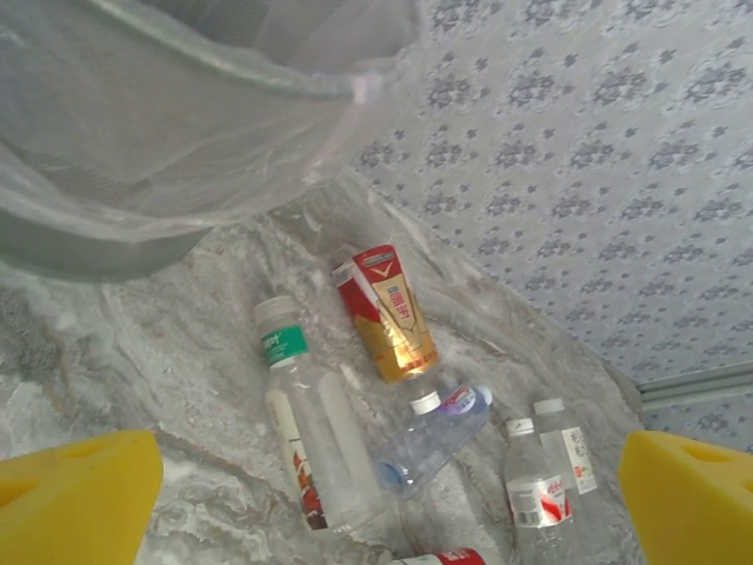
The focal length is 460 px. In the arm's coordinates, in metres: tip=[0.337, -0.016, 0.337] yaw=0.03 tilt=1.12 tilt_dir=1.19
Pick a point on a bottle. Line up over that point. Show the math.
Bottle: pixel (325, 456)
Spot straight below the gripper: (91, 517)
Gap right in the image ≈ 0.145 m
Gap up in the image ≈ 0.049 m
Image right, in the arm's axes = (cos(yaw), sin(yaw)) = (cos(0.03), sin(0.03)) = (1.000, 0.030)
Image up, in the arm's axes = (-sin(yaw), cos(yaw)) = (-0.030, 1.000)
Move = gap right * image right + gap up * image up = 0.145 * (1.000, 0.030) + 0.049 * (-0.030, 1.000) = (0.144, 0.053) m
Target = tip + move = (0.337, -0.016) + (0.144, 0.053) = (0.481, 0.037) m
Length of the move = sqrt(0.144^2 + 0.053^2) = 0.153 m
Lined up to begin with (within 0.02 m)? 0.153 >= 0.02, so no
